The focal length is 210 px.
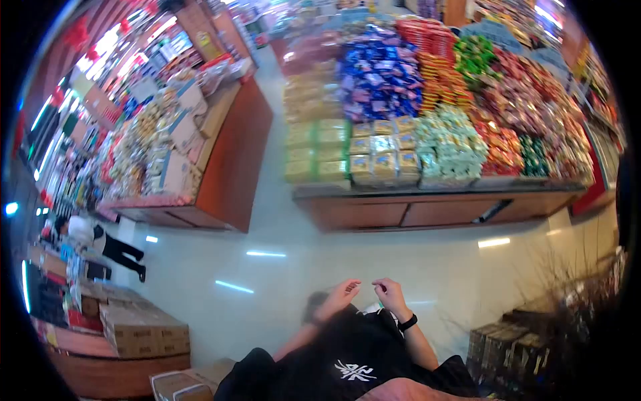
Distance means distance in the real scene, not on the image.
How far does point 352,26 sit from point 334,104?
0.518m

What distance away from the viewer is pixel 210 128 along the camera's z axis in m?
1.339

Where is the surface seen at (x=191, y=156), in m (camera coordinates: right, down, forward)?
(-0.873, -0.299, 1.169)

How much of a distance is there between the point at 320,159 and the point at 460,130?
0.582m

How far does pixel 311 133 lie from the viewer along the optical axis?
31.85 inches

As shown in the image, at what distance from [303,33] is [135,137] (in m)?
1.341

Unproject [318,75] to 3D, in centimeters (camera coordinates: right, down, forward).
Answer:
(-0.7, -56.5, 80.2)

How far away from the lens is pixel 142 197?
1198mm

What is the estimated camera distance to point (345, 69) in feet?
2.434

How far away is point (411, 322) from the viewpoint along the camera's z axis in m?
0.452

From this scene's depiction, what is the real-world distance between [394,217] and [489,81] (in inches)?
40.07

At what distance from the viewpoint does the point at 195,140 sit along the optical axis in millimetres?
1186

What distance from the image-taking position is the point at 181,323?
1.616 m

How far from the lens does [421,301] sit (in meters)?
1.694

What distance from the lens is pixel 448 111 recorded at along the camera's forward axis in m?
0.678

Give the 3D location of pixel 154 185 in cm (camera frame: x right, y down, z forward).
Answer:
(-113.0, -10.5, 105.1)
